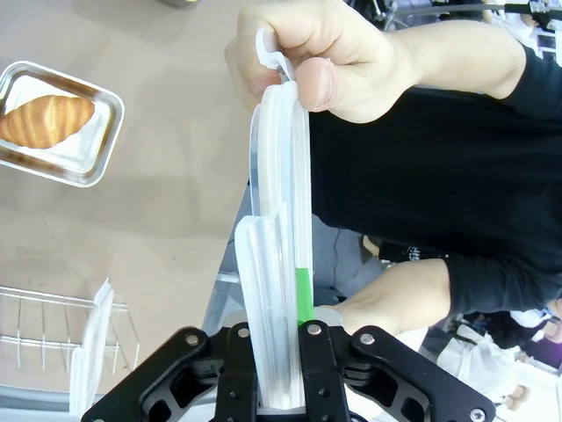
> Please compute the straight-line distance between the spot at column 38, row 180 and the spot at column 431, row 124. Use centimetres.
61 centimeters
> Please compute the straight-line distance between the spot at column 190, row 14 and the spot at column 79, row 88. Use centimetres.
21 centimeters
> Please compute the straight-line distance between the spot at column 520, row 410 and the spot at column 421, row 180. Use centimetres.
276 centimeters
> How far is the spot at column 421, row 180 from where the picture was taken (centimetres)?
49 centimeters
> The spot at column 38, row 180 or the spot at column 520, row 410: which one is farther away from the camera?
the spot at column 520, row 410
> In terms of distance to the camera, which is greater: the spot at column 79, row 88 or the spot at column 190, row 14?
the spot at column 190, row 14
